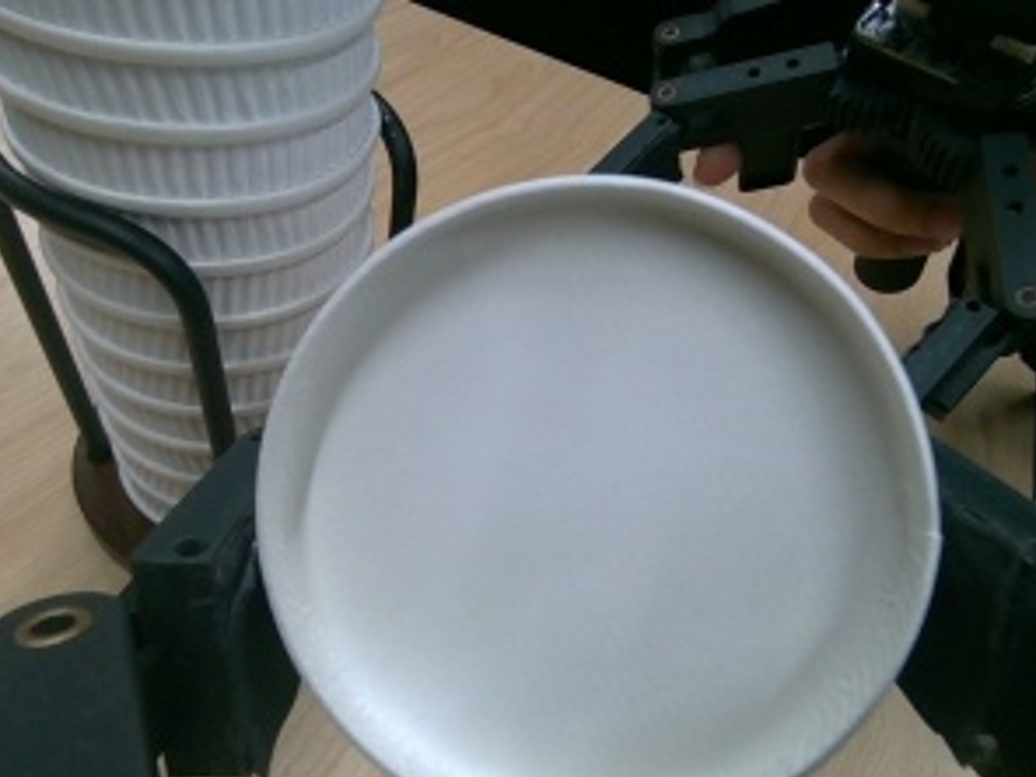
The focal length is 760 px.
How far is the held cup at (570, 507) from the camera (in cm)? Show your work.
Actual size ≈ 6.5 cm
Endpoints: (257, 507), (936, 507)
Apparent size = 936 - 257 = 679 px
Distance from the camera = focal length × actual size / apparent size = 760 × 6.5 / 679 = 7.3 cm
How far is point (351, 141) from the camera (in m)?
0.163
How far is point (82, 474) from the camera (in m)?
0.243
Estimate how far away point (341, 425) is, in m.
0.078
